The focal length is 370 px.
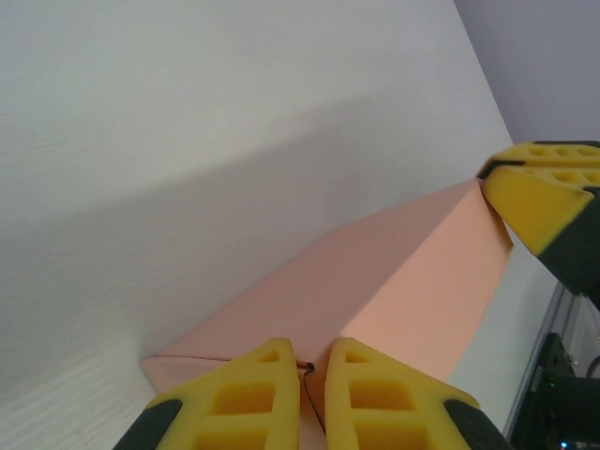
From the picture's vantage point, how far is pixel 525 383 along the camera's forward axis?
1.275 feet

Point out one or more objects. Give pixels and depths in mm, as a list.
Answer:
- paper box [375, 281]: 115 mm

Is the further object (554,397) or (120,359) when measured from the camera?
(554,397)

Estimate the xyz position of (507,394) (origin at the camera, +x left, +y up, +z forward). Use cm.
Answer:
(-21.1, -16.9, 36.4)

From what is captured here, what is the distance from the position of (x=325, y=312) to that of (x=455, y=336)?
5.3cm

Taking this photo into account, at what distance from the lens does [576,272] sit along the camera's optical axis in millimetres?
154

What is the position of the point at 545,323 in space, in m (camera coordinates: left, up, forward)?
(-0.323, -0.128, 0.473)

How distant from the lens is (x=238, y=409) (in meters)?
0.07

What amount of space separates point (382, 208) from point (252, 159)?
0.13m

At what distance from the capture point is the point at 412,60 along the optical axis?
40.7cm

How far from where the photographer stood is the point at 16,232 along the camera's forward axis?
0.14m

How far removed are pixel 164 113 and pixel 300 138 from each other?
0.315 feet

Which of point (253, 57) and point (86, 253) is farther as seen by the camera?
point (253, 57)

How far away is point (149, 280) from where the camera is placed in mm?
164

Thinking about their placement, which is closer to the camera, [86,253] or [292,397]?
[292,397]

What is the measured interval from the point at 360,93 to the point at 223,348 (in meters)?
0.26

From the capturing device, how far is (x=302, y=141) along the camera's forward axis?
254 mm

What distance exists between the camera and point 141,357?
0.505 ft
